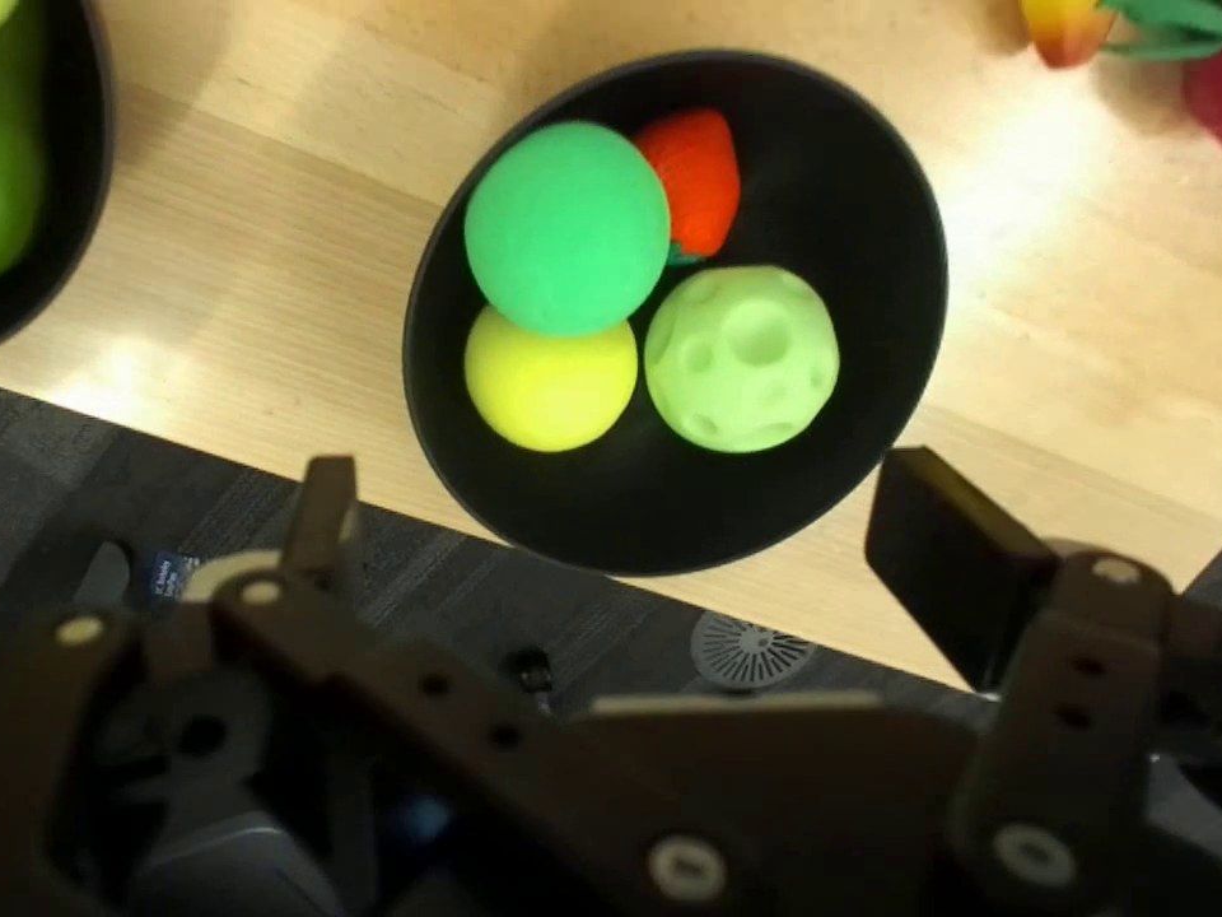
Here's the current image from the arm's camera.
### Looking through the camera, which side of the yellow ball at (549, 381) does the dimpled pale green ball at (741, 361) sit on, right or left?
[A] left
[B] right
[B] right

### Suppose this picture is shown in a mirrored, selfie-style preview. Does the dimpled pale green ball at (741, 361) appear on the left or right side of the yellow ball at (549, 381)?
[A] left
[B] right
[A] left

